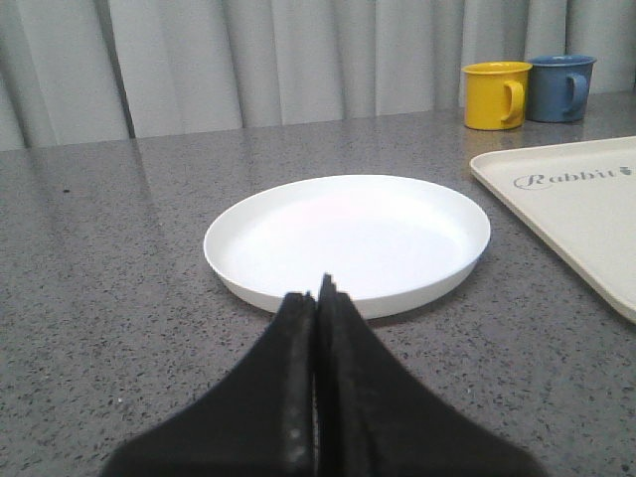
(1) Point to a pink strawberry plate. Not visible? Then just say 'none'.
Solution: none
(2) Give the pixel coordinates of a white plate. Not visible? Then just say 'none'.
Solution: (348, 234)
